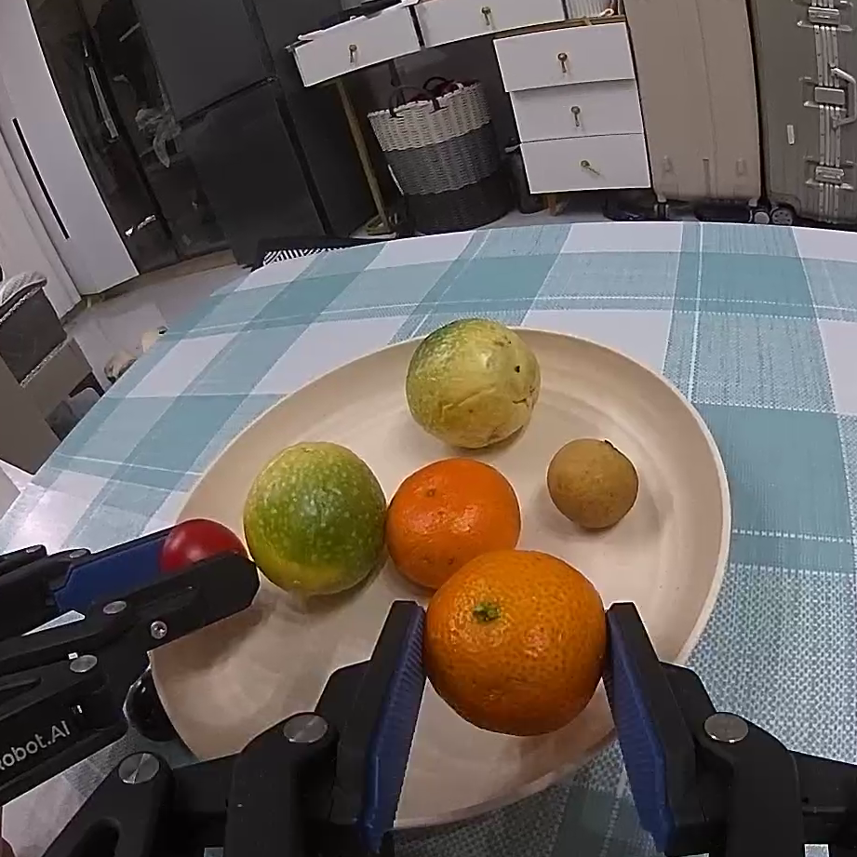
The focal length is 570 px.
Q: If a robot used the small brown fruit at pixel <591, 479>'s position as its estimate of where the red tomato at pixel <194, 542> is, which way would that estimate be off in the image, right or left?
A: right
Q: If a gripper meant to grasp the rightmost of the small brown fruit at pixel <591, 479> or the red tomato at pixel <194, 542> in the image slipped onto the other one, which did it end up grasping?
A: the red tomato
